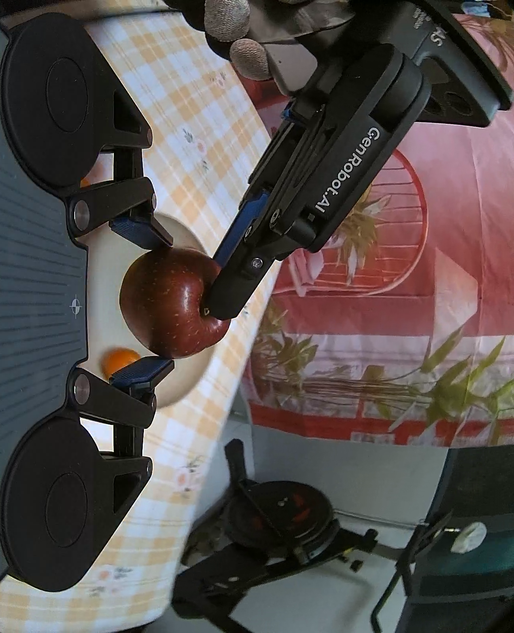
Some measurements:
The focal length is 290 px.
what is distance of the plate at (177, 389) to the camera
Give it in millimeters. 302 millimeters.
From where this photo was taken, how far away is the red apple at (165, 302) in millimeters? 122 millimeters.
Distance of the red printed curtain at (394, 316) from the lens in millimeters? 674 millimeters.
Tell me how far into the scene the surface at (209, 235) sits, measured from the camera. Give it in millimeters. 388 millimeters.
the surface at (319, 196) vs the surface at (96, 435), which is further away The surface at (96, 435).
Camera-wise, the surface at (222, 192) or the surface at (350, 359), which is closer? The surface at (222, 192).
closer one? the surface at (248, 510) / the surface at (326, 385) The surface at (326, 385).
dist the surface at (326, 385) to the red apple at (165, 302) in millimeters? 809 millimeters.
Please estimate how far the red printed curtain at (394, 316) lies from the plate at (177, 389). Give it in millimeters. 596 millimeters.
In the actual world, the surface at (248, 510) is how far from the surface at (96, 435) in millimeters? 1145 millimeters.
